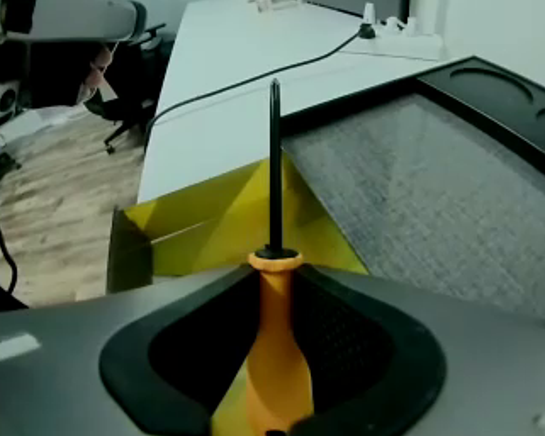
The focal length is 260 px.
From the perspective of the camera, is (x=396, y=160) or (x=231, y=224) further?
(x=231, y=224)

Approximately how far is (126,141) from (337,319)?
208.6cm

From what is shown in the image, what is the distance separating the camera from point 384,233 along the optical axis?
0.437 feet

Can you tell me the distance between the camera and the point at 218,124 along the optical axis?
1.084ft

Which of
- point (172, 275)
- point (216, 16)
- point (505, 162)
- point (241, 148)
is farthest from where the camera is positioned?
point (216, 16)

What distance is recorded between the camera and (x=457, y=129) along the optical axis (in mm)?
166

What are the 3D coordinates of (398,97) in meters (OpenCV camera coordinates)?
(0.117, -0.105, 0.202)

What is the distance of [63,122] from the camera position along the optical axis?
7.194 feet

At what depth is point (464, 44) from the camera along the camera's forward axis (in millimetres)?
414

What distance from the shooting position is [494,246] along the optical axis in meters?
0.114

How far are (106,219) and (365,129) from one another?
58.51 inches

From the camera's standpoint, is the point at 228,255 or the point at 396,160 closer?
the point at 396,160

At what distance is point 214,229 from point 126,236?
2.82 inches

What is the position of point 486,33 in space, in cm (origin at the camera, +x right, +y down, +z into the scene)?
(46.6, -35.5, 34.8)

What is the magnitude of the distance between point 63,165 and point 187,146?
82.47 inches

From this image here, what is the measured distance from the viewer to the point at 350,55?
42.3cm

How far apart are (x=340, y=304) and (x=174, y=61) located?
69.4 cm

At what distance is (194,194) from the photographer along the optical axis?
0.665 ft

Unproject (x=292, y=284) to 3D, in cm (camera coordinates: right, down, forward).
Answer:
(0.9, 3.0, 11.7)

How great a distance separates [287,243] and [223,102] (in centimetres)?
27.2

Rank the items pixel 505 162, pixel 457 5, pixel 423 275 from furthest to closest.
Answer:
pixel 457 5 > pixel 505 162 > pixel 423 275

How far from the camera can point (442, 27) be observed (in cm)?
43.6

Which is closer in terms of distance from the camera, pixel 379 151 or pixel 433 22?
pixel 379 151
